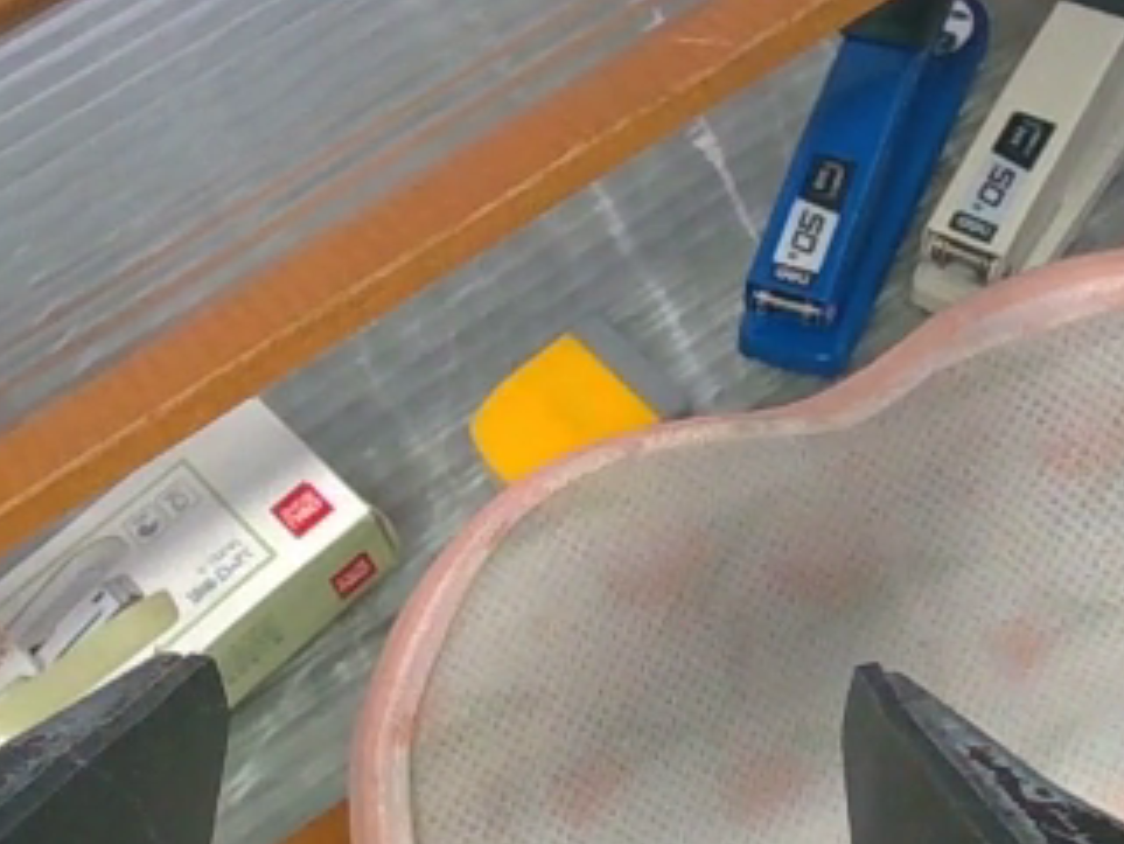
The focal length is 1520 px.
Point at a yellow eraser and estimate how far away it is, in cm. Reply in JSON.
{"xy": [569, 404], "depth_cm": 41.6}
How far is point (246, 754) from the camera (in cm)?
41.0
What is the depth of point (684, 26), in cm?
31.3
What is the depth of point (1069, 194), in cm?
44.5
